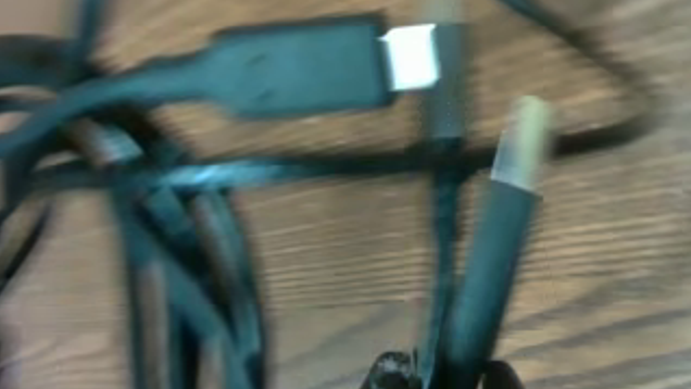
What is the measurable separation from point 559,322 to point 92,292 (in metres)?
0.346

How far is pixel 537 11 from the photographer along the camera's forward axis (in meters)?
0.208

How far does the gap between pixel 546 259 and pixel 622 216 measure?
0.033 m

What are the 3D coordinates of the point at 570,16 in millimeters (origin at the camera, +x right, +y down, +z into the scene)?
(67, -53, 200)

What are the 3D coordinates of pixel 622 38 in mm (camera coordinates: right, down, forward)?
(79, -45, 189)

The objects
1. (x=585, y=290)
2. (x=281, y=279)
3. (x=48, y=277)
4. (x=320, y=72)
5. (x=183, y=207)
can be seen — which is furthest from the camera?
(x=48, y=277)

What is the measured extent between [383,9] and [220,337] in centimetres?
14.5

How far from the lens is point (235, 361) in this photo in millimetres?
153

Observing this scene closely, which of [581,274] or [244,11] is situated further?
[244,11]

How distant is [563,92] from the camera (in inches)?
8.18

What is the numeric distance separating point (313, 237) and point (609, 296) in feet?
0.453

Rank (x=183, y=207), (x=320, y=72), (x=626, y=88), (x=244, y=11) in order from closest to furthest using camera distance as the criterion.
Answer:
(x=320, y=72) < (x=183, y=207) < (x=626, y=88) < (x=244, y=11)

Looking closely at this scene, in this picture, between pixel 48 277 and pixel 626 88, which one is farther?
pixel 48 277

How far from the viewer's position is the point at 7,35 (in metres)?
0.501

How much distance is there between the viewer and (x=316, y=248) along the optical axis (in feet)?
1.028

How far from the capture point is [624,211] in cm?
20.2

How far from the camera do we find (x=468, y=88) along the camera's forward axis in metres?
0.233

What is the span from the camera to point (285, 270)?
1.092 ft

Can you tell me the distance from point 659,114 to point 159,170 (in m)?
0.131

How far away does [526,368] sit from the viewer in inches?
9.55

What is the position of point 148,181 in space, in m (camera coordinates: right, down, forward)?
(-0.038, -0.003, 0.150)

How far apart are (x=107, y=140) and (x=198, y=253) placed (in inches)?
1.14

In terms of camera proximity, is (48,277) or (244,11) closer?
(244,11)
